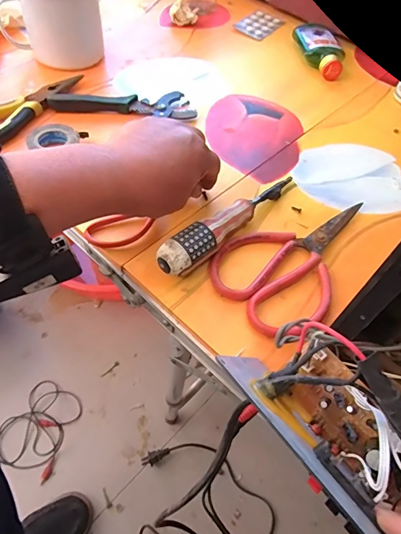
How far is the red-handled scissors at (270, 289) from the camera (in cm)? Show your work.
Edges: (213, 256), (354, 215)
Actual size across the view ~ 14.0 cm
Size in the image = sqrt((354 - 213)**2 + (256 - 215)**2) = 147 px
Focal length ~ 390 px
Distance = focal length * actual size / size in the image = 390 * 14.0 / 147 = 37.1 cm
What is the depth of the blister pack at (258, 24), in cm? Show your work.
Edges: (233, 26), (283, 21)
Actual size across the view ~ 8.3 cm
Size in the image = sqrt((283 - 233)**2 + (26 - 21)**2) = 50 px
Distance = focal length * actual size / size in the image = 390 * 8.3 / 50 = 64.7 cm
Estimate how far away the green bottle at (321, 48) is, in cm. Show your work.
Edges: (298, 25), (339, 76)
Actual size across the view ~ 9.7 cm
Size in the image = sqrt((339 - 298)**2 + (76 - 25)**2) = 65 px
Distance = focal length * actual size / size in the image = 390 * 9.7 / 65 = 58.2 cm
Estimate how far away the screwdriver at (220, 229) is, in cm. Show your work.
Edges: (160, 268), (290, 176)
Actual size across the view ~ 15.4 cm
Size in the image = sqrt((290 - 160)**2 + (268 - 176)**2) = 159 px
Distance = focal length * actual size / size in the image = 390 * 15.4 / 159 = 37.8 cm
